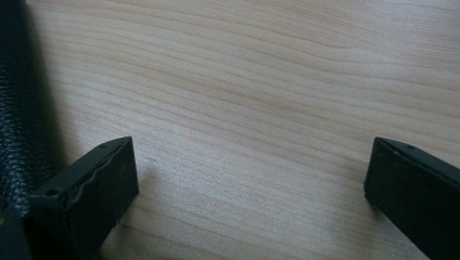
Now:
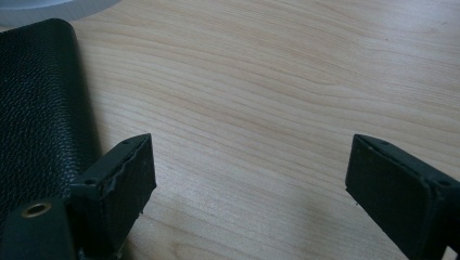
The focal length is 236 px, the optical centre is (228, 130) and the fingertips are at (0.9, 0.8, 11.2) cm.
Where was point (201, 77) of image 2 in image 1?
[186, 45]
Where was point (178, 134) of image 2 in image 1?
[160, 117]
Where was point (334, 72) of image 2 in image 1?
[349, 32]
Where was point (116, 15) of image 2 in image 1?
out of view
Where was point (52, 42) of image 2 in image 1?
out of view
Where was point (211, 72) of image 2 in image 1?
[198, 38]
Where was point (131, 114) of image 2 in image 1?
[100, 94]
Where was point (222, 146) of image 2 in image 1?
[217, 130]
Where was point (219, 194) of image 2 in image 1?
[215, 191]
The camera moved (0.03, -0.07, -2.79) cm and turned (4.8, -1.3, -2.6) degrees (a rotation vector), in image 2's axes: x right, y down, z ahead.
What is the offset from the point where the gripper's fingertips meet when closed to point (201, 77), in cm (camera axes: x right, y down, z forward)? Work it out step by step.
Same point in image 1: (186, 45)
Lens distortion: small
With the camera's turn undone = (186, 45) rotated by (-4.8, 1.3, 2.6) degrees = (196, 65)
Shift in y = 65 - 77 = -12 px
Pixels from centre = 65 - 130 = -65 px
Depth = (focal length * move down - pixels from centre * move ahead) / shift = (236 * (-0.07) - (-65) * (-2.79)) / (-12) = (-16.52 - 181.35) / (-12) = -197.87 / (-12) = 16.5 cm
Right of the camera = (x - centre x) * depth / focal length = (201 - 228) * 16.5 / 236 = -1.9 cm
Down from the camera = (y - centre y) * depth / focal length = (77 - 130) * 16.5 / 236 = -3.7 cm
From the fingertips = (right, down, depth) - fingertips = (-1.9, -3.7, 16.5) - (0.9, 0.8, 11.2) = (-2.8, -4.5, 5.3) cm
Is that point where the fingertips would close? no
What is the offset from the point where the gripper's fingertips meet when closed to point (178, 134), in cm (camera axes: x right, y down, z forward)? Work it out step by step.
Same point in image 1: (160, 117)
Lens distortion: small
With the camera's turn undone = (160, 117) rotated by (-4.8, 1.3, 2.6) degrees = (166, 134)
Shift in x = 166 - 178 = -12 px
Pixels from centre = 166 - 228 = -62 px
Depth = (focal length * move right - pixels from centre * move ahead) / shift = (236 * 0.03 - (-62) * (-2.79)) / (-12) = (7.08 - 172.98) / (-12) = -165.9 / (-12) = 13.8 cm
Right of the camera = (x - centre x) * depth / focal length = (178 - 228) * 13.8 / 236 = -2.9 cm
Down from the camera = (y - centre y) * depth / focal length = (134 - 130) * 13.8 / 236 = 0.2 cm
From the fingertips = (right, down, depth) - fingertips = (-2.9, 0.2, 13.8) - (0.9, 0.8, 11.2) = (-3.8, -0.6, 2.6) cm
Is that point where the fingertips would close? no
